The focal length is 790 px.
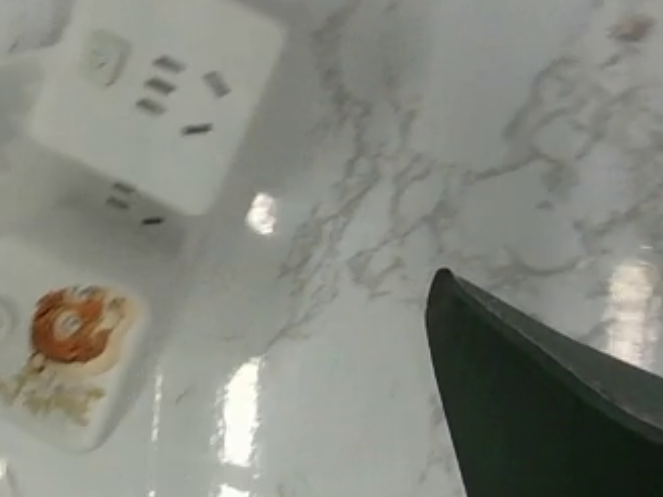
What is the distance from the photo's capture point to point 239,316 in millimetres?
307

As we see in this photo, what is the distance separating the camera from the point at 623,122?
0.896 feet

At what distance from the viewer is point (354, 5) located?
29.0 cm

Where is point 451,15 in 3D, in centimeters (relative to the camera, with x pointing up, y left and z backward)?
(8.3, -4.2, -28.3)

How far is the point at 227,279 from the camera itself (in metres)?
0.307

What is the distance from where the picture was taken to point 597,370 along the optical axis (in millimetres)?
104

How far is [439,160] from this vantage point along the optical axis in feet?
0.941

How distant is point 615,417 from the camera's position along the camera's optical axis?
0.292 ft

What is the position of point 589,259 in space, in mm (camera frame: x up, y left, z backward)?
(-3, -84, -278)

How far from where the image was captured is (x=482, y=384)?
0.126 metres

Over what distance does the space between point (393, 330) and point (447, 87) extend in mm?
89

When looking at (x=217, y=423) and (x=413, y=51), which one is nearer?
(x=413, y=51)

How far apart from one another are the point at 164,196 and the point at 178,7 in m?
0.053

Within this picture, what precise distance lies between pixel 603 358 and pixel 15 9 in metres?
0.298

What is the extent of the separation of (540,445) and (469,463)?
0.029 metres

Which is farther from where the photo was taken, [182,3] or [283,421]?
[283,421]

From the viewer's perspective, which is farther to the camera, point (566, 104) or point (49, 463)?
point (49, 463)

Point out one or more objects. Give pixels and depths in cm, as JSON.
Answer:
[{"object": "white socket cube", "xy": [154, 102], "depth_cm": 21.3}, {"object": "plug", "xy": [59, 346], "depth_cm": 22.4}]
